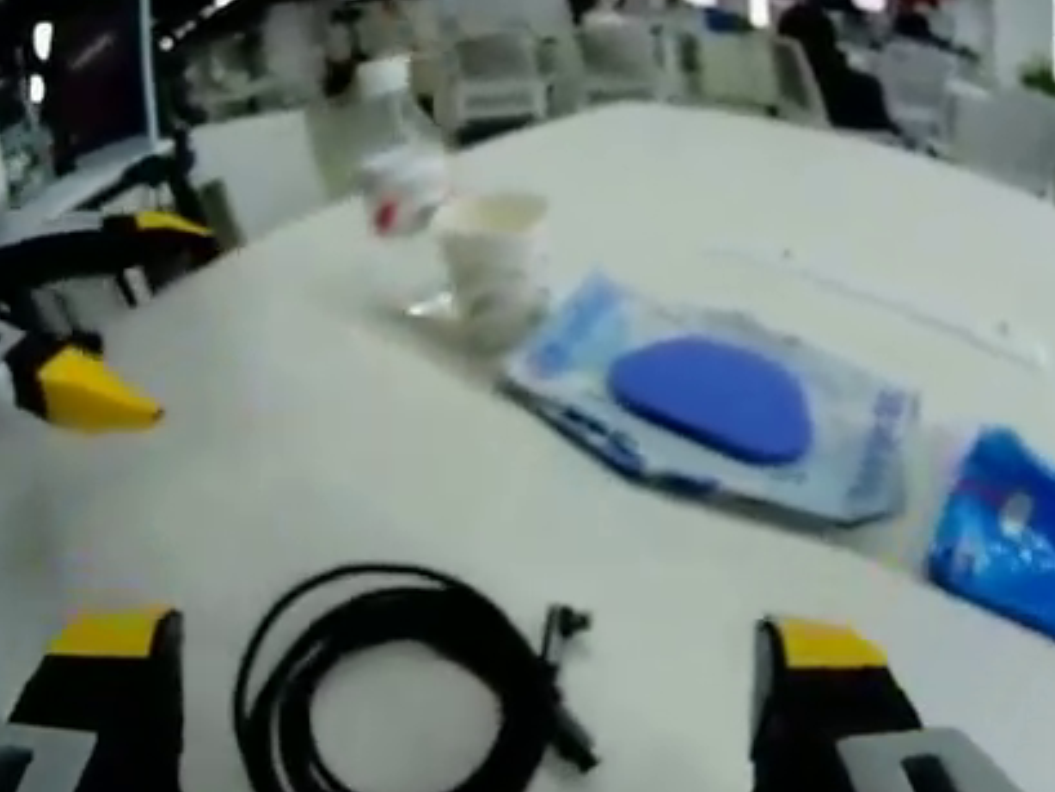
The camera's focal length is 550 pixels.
Query: What's the actual width across the cup? Answer in cm.
Result: ~5.5 cm
